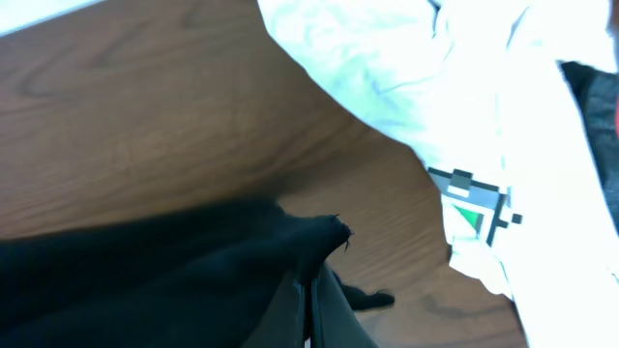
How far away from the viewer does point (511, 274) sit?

About 30 cm.

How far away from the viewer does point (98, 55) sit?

About 43 cm.

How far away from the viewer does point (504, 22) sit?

About 33 cm.

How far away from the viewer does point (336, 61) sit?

About 38 cm.

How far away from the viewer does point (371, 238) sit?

About 35 cm.

